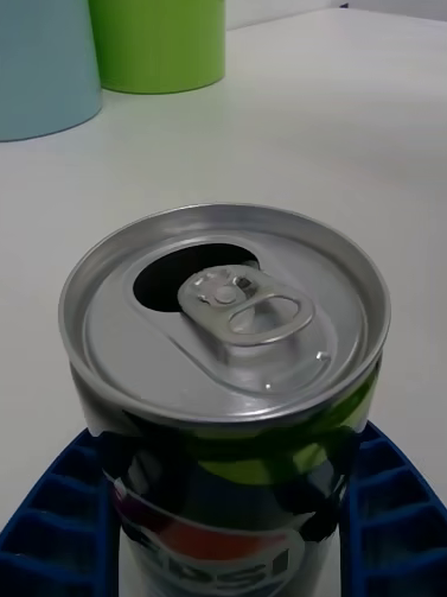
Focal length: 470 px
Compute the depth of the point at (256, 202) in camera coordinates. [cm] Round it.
Approximately 29 centimeters

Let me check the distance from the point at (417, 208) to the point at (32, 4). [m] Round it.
Approximately 0.31 meters

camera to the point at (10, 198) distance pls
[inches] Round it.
Approximately 12 inches

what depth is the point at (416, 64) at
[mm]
Approximately 538 millimeters

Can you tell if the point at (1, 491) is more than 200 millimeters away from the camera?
Nope

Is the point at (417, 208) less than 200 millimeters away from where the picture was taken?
Nope

